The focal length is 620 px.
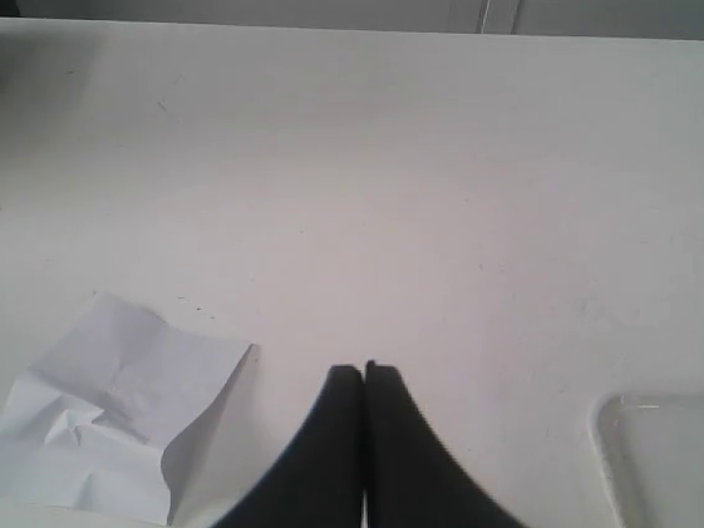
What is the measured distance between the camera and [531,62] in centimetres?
64.8

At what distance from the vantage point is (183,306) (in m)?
0.42

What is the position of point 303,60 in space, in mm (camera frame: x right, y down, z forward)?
(-50, -209, 630)

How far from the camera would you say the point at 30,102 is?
1.853 feet

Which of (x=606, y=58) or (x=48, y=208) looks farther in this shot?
(x=606, y=58)

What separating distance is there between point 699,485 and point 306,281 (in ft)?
0.89

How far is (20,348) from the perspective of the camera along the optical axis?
0.40 metres

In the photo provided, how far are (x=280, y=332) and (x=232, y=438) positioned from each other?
0.08 meters

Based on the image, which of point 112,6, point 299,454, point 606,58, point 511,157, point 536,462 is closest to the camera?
point 299,454

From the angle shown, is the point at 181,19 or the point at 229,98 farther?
the point at 181,19

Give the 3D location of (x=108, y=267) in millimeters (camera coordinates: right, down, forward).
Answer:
(-174, 3, 445)

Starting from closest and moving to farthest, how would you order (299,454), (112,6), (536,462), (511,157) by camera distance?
(299,454), (536,462), (511,157), (112,6)

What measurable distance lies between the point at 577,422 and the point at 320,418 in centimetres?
32.7

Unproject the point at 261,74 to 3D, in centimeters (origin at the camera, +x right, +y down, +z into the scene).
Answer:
(-9.0, -18.8, 61.0)

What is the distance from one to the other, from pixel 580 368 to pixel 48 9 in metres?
1.10

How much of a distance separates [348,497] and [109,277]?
0.40 meters

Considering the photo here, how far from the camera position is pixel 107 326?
39.9 centimetres

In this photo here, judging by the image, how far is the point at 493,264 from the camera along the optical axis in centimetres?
46.4

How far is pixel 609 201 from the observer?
0.52 metres

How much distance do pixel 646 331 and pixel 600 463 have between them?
0.366 feet

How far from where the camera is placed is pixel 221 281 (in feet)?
1.45

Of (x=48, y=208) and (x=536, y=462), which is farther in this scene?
(x=48, y=208)

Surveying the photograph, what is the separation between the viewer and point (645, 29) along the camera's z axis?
3.736 ft
